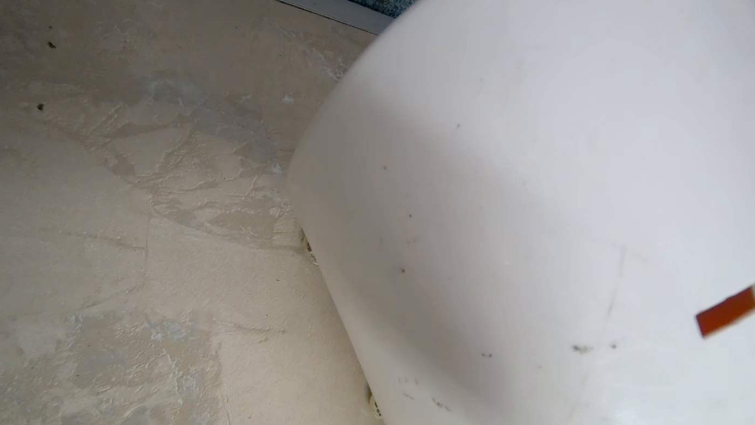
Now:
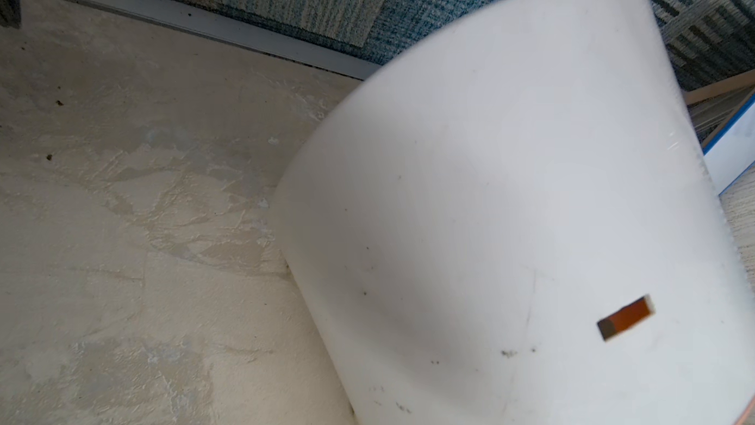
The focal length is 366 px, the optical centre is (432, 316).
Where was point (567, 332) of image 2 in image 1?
[657, 326]
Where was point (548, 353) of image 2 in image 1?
[631, 351]
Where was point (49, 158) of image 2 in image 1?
[40, 108]
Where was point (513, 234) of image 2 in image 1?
[599, 202]
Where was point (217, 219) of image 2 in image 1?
[226, 184]
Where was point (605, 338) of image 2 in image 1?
[703, 334]
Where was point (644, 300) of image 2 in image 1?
[752, 290]
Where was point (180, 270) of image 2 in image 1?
[186, 240]
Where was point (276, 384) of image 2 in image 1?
[288, 366]
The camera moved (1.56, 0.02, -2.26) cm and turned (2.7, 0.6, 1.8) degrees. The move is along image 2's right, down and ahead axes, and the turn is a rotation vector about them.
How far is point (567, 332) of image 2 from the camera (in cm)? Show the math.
In image 1: (657, 326)
Lens distortion: small
Corrected for the turn = (657, 326) rotated by (-2.7, -0.6, -1.8) degrees = (653, 336)
Shift in x = 653 - 567 = 86 px
Pixels from centre = 653 - 432 = 221 px
Depth = (focal length * move right - pixels from centre * move ahead) / shift = (366 * 1.56 - 221 * (-2.26)) / 86 = (570.96 - (-499.46)) / 86 = 1070.42 / 86 = 12.4 cm
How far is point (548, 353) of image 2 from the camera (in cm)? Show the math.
In image 1: (631, 351)
Lens distortion: small
Corrected for the turn = (631, 351) rotated by (-2.7, -0.6, -1.8) degrees = (628, 362)
Shift in x = 628 - 548 = 80 px
Pixels from centre = 628 - 432 = 196 px
Depth = (focal length * move right - pixels from centre * move ahead) / shift = (366 * 1.56 - 196 * (-2.26)) / 80 = (570.96 - (-442.96)) / 80 = 1013.92 / 80 = 12.7 cm
